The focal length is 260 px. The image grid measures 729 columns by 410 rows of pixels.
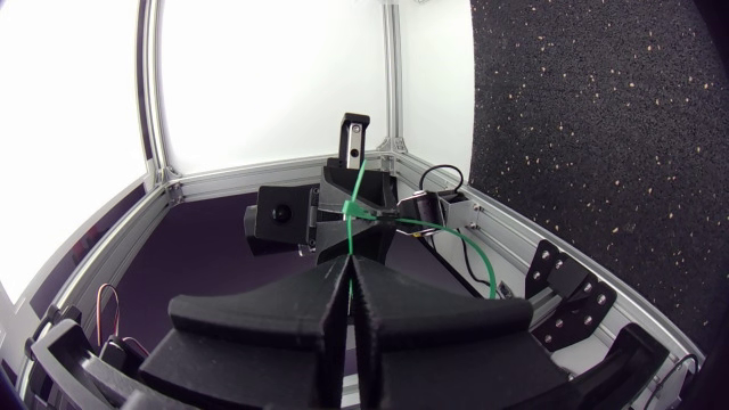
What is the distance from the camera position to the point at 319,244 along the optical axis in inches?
6.51

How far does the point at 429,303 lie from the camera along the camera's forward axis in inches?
1.92

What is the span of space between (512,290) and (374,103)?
2.157 feet

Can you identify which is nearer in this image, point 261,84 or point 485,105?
point 485,105

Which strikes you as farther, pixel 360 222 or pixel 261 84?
pixel 261 84

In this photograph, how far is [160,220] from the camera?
576mm

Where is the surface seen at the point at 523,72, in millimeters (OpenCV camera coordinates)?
(268, -190, 313)

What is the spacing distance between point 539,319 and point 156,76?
1.00 meters

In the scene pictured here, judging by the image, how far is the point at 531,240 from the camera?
338mm

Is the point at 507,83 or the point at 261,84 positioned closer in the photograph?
the point at 507,83

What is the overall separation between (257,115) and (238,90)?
0.323 feet

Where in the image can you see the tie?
(350, 208)

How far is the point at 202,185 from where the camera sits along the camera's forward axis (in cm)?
68.8

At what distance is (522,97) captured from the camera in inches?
13.03

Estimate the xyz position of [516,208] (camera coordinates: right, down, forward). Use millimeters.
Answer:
(283, 29, 387)

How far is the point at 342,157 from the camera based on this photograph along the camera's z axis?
7.89 inches

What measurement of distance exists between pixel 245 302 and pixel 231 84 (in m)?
0.77

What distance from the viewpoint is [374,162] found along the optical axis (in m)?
0.81
